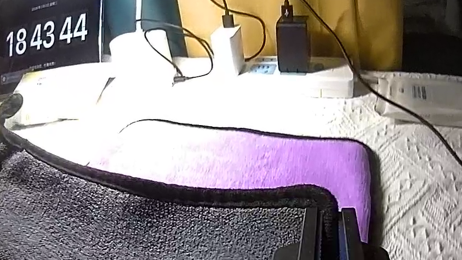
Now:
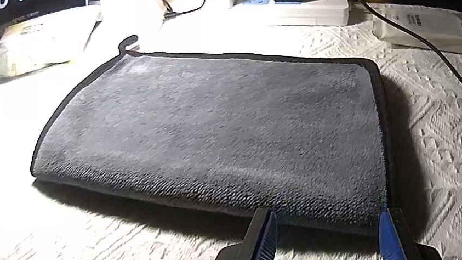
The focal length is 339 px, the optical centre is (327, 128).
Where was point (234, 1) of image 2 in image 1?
[240, 70]
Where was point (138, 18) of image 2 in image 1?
[149, 78]
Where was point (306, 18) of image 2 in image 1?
[311, 90]
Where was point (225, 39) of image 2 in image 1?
[229, 109]
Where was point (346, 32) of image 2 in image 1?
[350, 105]
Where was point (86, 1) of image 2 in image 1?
[99, 58]
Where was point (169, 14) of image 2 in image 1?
[178, 77]
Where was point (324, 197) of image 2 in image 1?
out of view
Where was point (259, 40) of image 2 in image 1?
[262, 112]
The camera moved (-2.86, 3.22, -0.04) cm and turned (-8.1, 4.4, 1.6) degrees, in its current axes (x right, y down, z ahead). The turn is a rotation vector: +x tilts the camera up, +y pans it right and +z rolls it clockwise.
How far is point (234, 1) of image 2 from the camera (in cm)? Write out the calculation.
Same point in image 1: (240, 70)
Lens distortion: too large to triangulate
Estimated depth ≈ 40.6 cm
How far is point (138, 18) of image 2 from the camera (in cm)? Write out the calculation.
Same point in image 1: (149, 78)
Lens distortion: too large to triangulate
Estimated depth ≈ 40.5 cm
